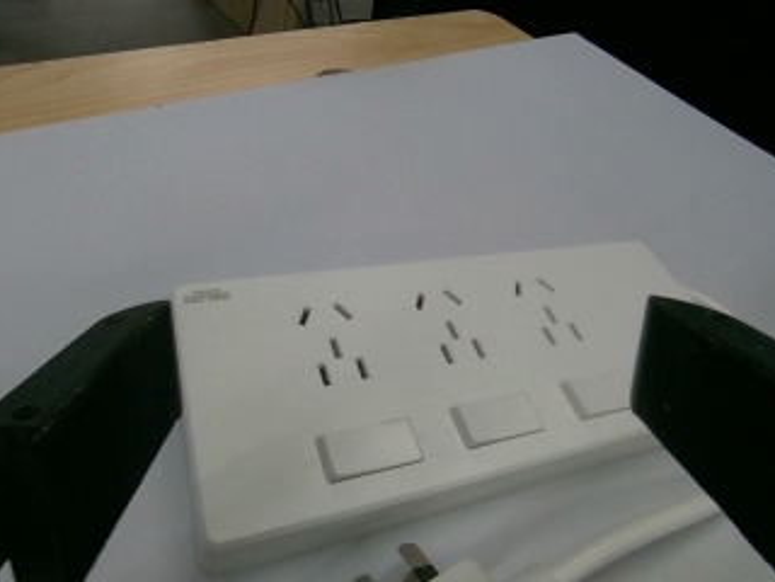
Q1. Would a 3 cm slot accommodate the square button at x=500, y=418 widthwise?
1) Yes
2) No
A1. 1) Yes

